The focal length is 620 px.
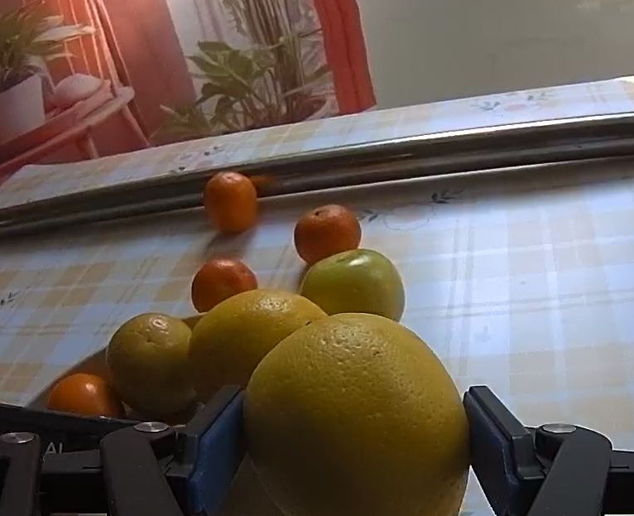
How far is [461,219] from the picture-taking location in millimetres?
356

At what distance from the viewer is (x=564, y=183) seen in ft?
1.169

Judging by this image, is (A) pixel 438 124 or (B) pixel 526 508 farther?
(A) pixel 438 124

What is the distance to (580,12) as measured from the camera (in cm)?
128.8

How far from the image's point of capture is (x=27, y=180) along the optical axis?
67.3 cm

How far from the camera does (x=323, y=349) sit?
0.399 feet

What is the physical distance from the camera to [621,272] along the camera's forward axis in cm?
27.9

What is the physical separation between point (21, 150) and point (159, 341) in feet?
2.842

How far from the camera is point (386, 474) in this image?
0.362ft

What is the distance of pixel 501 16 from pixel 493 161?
112.9 centimetres

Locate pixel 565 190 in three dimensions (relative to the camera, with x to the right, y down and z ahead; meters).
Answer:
(0.149, -0.040, 0.350)

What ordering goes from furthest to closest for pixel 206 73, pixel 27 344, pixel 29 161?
pixel 206 73, pixel 29 161, pixel 27 344

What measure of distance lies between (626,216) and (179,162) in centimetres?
39.4

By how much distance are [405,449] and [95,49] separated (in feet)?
3.411

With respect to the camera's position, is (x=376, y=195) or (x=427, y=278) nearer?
(x=427, y=278)

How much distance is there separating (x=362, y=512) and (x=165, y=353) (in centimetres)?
16.7

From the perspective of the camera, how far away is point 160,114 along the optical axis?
1.097 meters

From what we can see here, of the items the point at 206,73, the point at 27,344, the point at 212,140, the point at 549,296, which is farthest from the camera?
the point at 206,73

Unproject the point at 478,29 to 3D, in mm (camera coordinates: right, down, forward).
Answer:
(379, -545, 1367)

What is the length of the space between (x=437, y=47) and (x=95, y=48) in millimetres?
809

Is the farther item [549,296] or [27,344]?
[27,344]

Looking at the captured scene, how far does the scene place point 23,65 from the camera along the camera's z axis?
0.923 metres

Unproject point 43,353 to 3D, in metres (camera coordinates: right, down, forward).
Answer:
(-0.173, 0.060, 0.361)
